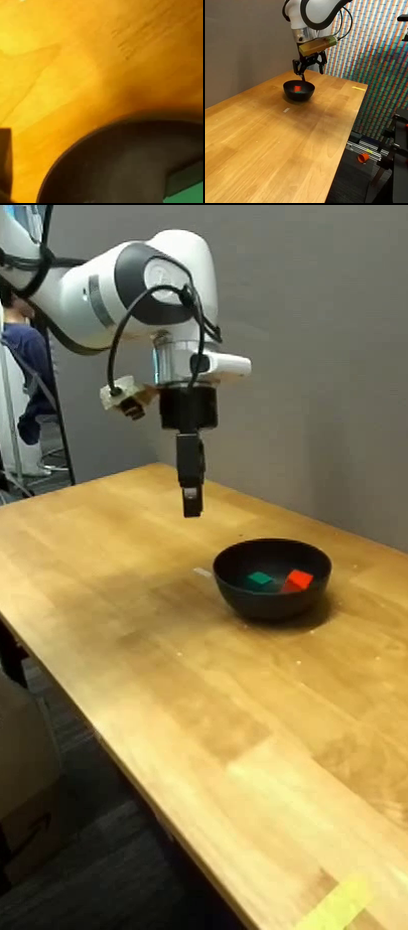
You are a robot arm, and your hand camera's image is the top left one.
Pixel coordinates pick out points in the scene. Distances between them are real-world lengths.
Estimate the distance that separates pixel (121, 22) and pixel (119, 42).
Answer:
0.5 in
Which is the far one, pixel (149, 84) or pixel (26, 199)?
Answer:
pixel (26, 199)
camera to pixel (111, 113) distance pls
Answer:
12.7 in
